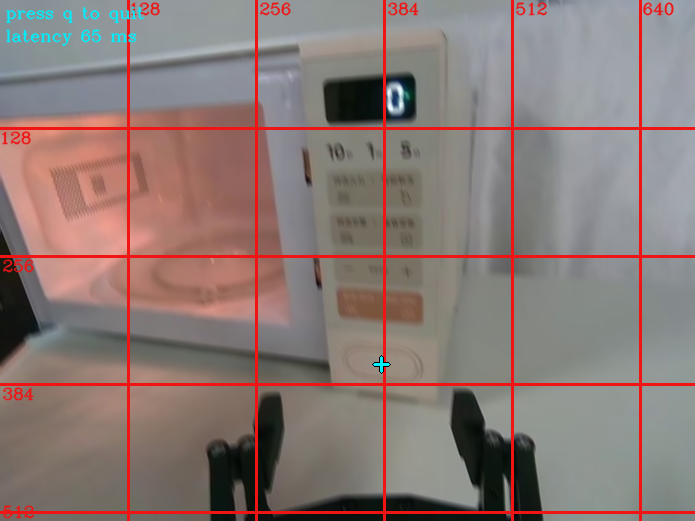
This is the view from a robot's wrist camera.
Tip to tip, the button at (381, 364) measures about 2.3 in.
